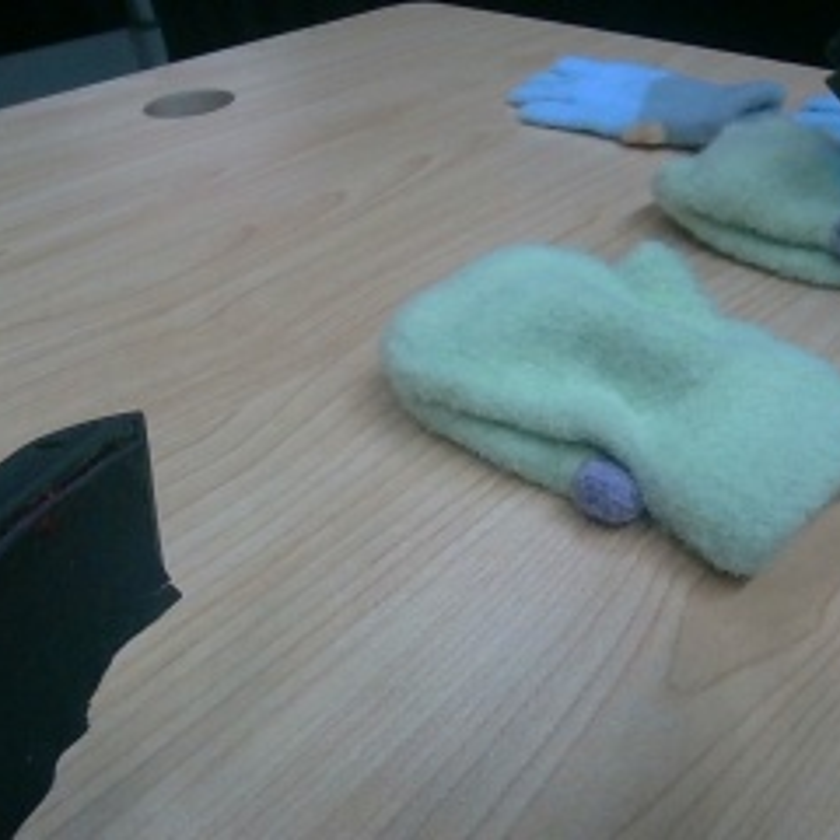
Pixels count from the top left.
**what length is the green mitten located at (568,358)
Measure in inches.**
4.1

**For this image, determine the depth of the green mitten located at (568,358). Measure in inches.**
7.0

